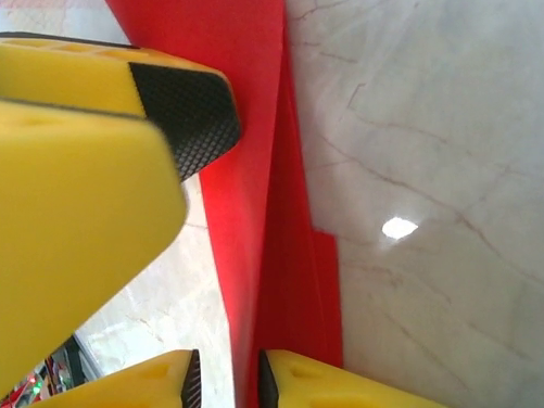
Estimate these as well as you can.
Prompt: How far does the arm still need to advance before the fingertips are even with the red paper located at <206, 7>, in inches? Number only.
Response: 1.3

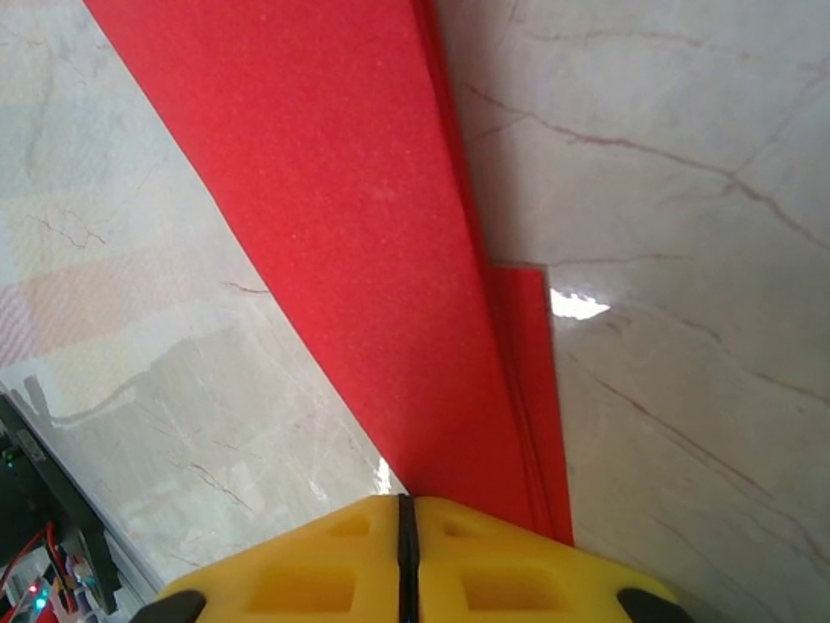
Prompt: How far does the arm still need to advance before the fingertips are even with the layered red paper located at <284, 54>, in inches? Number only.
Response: 0.5

